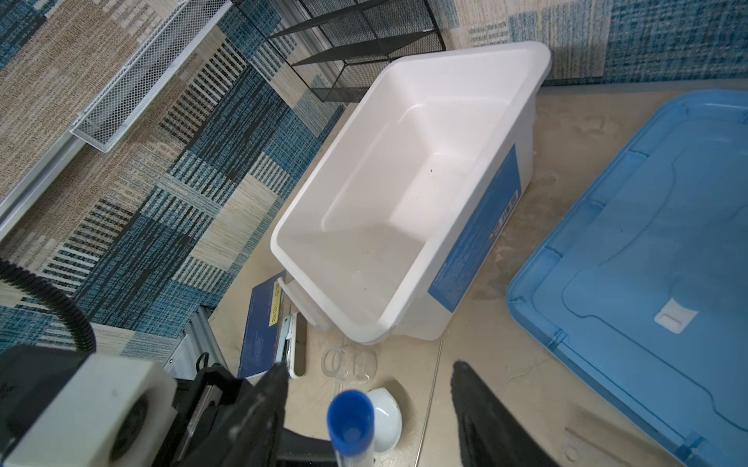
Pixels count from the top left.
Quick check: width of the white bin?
25.6 centimetres
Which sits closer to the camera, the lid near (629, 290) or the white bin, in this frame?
The lid
